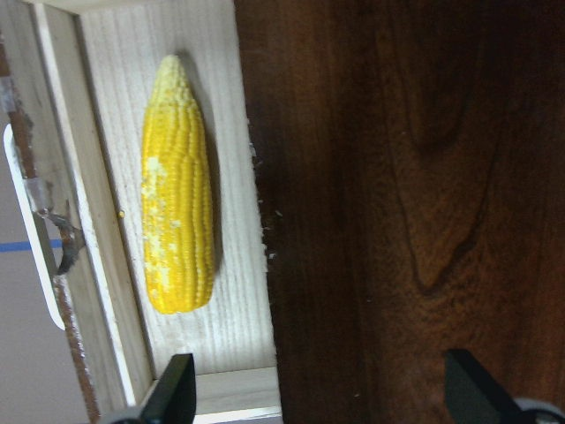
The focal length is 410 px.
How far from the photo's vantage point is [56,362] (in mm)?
483

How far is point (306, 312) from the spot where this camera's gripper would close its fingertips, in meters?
0.09

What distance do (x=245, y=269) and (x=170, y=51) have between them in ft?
0.58

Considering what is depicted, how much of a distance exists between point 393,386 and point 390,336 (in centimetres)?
3.6

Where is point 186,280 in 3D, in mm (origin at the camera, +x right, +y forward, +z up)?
(-70, 292, -48)

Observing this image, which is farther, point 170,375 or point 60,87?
point 60,87

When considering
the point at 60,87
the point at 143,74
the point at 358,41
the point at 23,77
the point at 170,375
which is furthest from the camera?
the point at 143,74

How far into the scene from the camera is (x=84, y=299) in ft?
0.94

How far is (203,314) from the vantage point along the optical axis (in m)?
0.35

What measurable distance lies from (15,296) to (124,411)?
239 mm

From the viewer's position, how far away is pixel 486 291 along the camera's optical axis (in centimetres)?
25.7

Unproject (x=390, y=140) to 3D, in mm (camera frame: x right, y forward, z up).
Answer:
(60, 232, 41)

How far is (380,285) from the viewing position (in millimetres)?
252

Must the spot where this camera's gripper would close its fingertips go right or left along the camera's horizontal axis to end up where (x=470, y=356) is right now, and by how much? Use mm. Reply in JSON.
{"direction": "right", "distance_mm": 50}

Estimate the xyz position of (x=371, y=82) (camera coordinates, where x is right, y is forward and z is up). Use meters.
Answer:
(0.047, 0.225, 0.072)

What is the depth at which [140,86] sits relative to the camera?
304 millimetres

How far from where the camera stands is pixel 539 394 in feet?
0.91

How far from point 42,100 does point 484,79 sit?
26.7cm

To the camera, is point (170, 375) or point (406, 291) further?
point (406, 291)

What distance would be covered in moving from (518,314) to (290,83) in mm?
203

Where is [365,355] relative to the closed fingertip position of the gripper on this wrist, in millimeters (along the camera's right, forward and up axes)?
(40, 103, -34)

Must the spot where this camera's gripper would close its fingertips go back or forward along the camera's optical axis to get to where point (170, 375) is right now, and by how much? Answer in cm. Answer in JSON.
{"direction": "back", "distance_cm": 3.3}

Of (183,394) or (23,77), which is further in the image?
(23,77)

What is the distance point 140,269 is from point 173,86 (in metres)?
0.15

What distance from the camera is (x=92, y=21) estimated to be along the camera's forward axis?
0.965 feet

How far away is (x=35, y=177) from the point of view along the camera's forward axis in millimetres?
250

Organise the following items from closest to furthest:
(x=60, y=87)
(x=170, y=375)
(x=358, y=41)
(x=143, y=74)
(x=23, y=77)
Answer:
(x=170, y=375) < (x=358, y=41) < (x=23, y=77) < (x=60, y=87) < (x=143, y=74)
